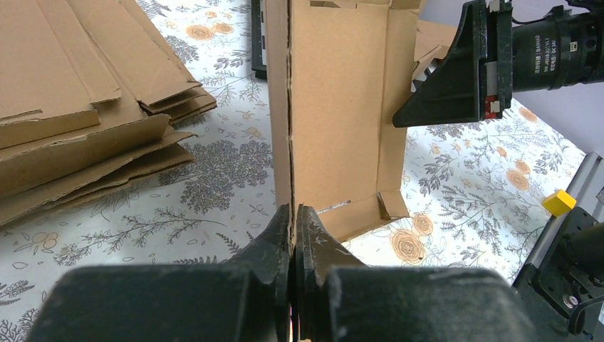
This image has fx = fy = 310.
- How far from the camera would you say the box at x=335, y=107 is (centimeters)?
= 28
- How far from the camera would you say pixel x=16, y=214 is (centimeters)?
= 20
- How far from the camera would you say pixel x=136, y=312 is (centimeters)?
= 3
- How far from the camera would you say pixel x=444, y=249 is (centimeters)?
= 35
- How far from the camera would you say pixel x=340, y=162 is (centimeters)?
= 31
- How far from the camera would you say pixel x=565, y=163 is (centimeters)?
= 53
